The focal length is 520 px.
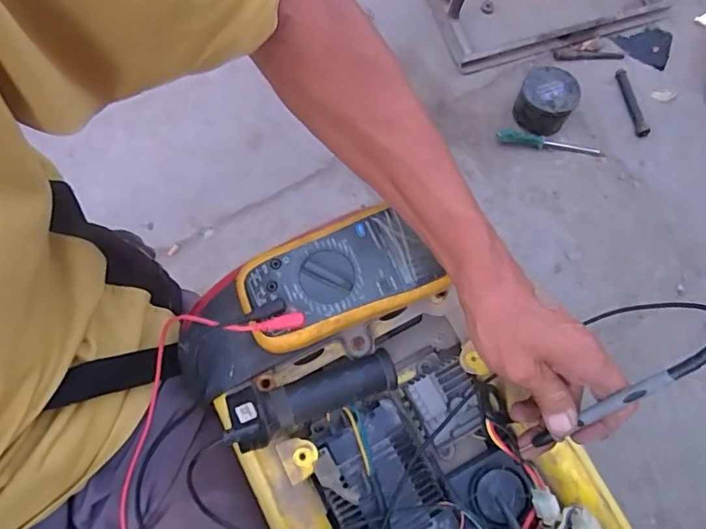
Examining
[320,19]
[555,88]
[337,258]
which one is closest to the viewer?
[320,19]

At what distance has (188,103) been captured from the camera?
1.15 meters

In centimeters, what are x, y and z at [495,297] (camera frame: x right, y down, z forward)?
(9.8, 2.3, 35.8)

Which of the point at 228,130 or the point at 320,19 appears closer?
the point at 320,19

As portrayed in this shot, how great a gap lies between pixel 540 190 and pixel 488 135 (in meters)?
0.17

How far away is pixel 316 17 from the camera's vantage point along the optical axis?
0.33 meters

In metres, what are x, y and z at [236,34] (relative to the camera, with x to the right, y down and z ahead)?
(-0.071, -0.140, 0.316)

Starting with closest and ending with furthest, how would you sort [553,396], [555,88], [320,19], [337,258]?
[320,19] < [553,396] < [337,258] < [555,88]

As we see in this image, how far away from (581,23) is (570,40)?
4.4cm

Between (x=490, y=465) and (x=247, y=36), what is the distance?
388 mm

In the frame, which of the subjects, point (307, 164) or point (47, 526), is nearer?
point (47, 526)

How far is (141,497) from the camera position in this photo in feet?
1.48

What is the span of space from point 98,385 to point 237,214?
2.413 ft

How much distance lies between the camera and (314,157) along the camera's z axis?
3.751 feet

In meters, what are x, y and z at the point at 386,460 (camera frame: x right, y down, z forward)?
(0.028, 0.164, 0.436)

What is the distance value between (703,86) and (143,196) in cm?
126.1

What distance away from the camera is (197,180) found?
43.94 inches

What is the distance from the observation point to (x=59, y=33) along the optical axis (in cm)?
27.5

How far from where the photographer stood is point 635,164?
45.16 inches

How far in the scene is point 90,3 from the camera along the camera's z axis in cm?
26.2

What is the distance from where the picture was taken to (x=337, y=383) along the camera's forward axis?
1.372 ft

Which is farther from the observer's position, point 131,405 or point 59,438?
point 131,405

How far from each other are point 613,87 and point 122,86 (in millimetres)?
1191
